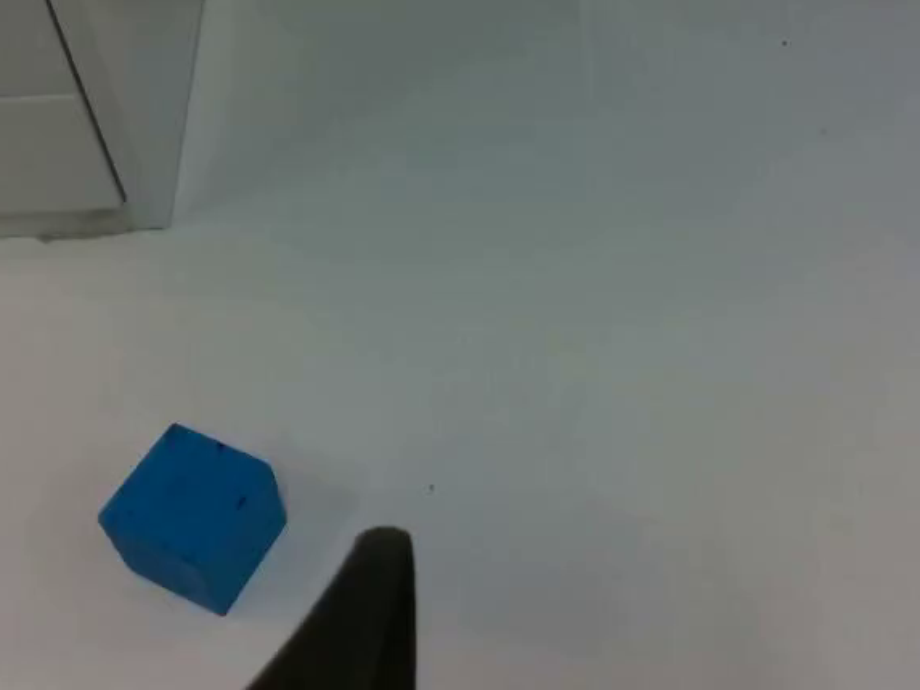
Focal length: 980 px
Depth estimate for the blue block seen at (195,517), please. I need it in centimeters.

Roughly 38.1 centimeters

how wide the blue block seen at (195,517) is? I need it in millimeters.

Roughly 64 millimeters

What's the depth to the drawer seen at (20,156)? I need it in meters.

Roughly 0.497 meters

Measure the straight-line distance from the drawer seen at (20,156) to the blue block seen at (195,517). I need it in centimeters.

Roughly 23.1 centimeters

